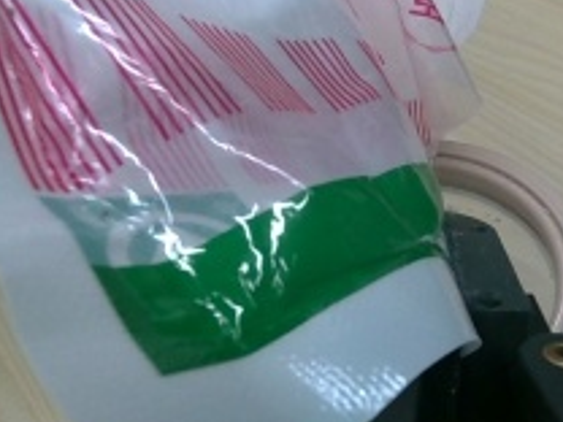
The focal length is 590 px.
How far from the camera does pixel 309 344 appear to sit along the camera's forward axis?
0.07 metres

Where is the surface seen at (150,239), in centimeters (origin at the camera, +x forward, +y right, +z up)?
(6.6, -1.3, -0.3)

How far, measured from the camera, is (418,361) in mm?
68

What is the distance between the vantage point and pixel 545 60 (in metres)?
0.30

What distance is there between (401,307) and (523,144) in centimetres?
22.6

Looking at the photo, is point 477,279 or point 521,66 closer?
point 477,279

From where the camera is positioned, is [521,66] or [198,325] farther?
[521,66]

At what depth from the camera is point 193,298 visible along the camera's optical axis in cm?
6.4

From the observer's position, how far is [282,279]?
2.62 inches

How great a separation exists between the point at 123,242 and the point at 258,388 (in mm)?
21

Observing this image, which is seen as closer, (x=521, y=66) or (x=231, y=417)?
(x=231, y=417)

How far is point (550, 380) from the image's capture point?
63 millimetres

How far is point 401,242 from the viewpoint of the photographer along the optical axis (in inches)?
2.91

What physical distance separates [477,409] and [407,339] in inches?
0.67

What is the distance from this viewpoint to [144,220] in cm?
6.6

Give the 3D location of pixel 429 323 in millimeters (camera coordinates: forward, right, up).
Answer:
(71, 18, -14)

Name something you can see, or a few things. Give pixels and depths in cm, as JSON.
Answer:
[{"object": "bag", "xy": [220, 236], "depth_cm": 6.7}]
